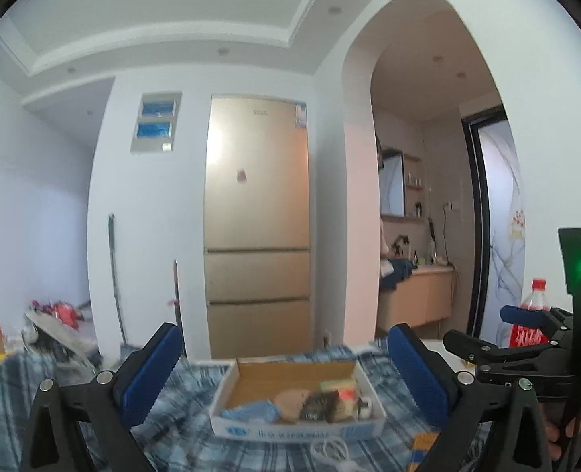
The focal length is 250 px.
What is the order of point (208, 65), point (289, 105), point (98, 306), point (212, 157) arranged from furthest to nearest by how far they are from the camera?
point (208, 65)
point (98, 306)
point (289, 105)
point (212, 157)

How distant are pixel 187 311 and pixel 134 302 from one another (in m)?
0.402

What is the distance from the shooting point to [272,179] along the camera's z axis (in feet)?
3.910

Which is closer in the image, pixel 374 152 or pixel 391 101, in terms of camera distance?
pixel 374 152

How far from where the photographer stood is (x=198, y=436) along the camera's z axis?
0.238m

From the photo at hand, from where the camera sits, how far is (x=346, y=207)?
4.630ft

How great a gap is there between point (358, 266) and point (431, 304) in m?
0.756

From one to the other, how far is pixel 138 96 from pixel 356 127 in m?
1.643

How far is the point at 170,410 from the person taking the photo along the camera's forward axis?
0.263 m

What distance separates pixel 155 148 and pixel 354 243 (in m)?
1.484

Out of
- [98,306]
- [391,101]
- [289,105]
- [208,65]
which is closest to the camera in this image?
[289,105]

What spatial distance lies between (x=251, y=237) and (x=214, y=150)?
18.18 inches

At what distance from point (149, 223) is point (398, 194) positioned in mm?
2042

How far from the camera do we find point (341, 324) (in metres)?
1.415

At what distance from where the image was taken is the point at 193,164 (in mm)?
1560

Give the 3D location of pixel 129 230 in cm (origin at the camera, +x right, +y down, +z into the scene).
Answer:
(-109.3, -5.3, 142.1)

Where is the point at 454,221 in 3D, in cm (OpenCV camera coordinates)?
(146.8, -15.0, 185.3)

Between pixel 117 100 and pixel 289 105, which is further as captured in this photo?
pixel 117 100

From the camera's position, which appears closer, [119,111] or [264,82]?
[119,111]

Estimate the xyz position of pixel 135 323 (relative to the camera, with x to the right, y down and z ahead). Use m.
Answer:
(-1.094, 0.597, 1.402)

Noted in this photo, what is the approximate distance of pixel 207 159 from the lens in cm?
110.3

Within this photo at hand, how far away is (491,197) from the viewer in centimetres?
152.3

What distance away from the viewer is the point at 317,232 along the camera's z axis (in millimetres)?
1810
